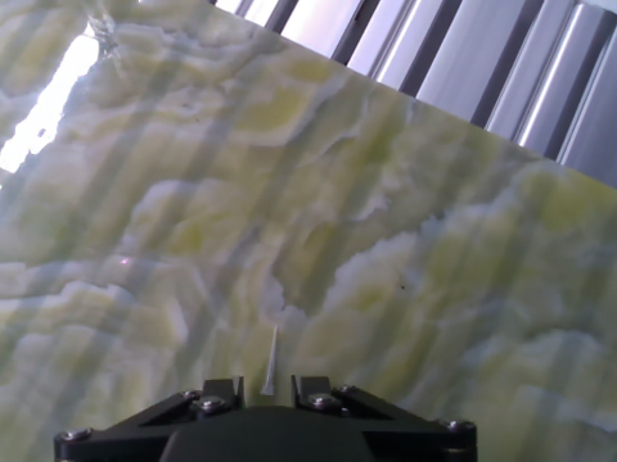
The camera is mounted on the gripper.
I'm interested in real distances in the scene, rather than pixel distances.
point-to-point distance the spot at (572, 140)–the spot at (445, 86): 2.7 inches
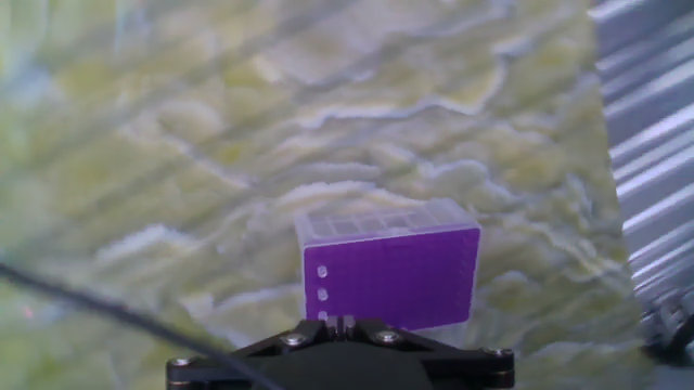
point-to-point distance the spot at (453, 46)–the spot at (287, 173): 5.3 inches
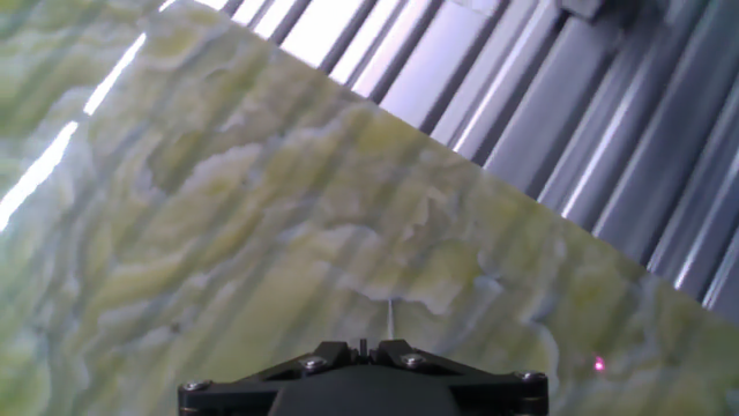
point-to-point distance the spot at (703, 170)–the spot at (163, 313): 13.8 inches
